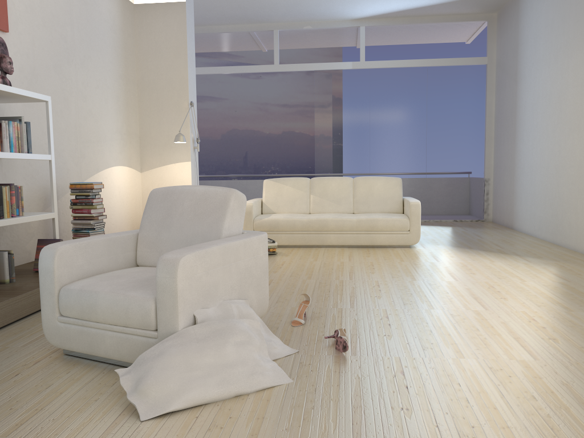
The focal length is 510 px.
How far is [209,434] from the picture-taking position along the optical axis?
1812 mm

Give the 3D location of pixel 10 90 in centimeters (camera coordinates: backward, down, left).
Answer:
(-356, -90, 198)

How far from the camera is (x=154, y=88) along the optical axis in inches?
268

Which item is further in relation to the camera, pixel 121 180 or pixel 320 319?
pixel 121 180

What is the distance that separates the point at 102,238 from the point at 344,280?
2148 millimetres

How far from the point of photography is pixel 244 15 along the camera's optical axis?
28.1 ft

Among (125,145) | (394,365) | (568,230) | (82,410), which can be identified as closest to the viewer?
(82,410)

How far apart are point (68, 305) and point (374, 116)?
24.2 ft

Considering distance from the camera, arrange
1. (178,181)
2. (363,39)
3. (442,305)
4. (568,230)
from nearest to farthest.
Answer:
(442,305) → (568,230) → (178,181) → (363,39)

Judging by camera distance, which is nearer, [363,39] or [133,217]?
[133,217]

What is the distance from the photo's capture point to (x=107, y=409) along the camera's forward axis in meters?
2.01

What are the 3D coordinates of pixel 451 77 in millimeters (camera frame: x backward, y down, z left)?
(-8861, -2473, -2803)

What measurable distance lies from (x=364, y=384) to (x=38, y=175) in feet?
12.3

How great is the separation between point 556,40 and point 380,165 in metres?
3.58

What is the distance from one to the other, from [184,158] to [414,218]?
3134 millimetres

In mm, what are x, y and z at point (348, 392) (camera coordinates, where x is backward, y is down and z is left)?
(-2143, 733, -238)

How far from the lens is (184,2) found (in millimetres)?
6651

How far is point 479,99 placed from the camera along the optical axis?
8.84 m

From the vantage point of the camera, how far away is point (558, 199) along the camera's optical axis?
20.1 ft

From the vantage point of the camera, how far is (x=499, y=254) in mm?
5533

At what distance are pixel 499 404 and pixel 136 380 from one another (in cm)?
147

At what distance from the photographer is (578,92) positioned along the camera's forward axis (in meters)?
5.62
